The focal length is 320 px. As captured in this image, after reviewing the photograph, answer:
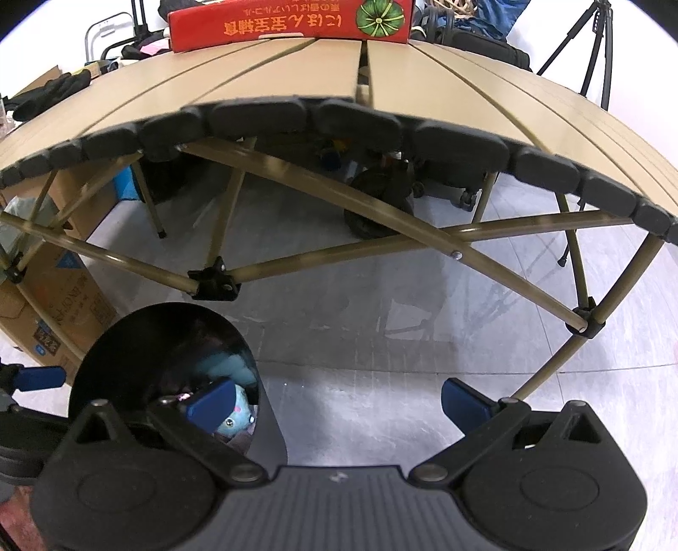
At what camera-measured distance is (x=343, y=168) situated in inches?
40.08

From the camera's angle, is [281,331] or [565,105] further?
[281,331]

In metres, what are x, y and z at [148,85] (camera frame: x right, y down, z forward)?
(-0.119, -0.137, 0.132)

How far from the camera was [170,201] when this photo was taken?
2.929 ft

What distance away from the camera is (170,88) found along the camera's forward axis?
0.364 feet

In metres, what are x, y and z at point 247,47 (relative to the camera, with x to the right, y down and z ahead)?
(-0.094, -0.264, 0.230)

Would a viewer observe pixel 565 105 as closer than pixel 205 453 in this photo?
No

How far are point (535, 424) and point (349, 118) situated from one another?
0.336 ft

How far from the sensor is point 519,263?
77.2 cm

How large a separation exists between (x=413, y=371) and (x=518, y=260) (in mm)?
487

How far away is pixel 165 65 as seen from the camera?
204 mm

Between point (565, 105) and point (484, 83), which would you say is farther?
point (565, 105)

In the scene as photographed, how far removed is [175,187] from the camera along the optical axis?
942mm

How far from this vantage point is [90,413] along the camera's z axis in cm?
6.6

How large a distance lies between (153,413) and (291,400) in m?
0.48

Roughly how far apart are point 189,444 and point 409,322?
0.60 meters

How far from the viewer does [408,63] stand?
15.3 cm

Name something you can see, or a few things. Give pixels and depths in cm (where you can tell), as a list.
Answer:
- folding table [296, 71]: 11.4 cm
- tripod [593, 51]
- blue plush toy [237, 413]
- red box [293, 21]
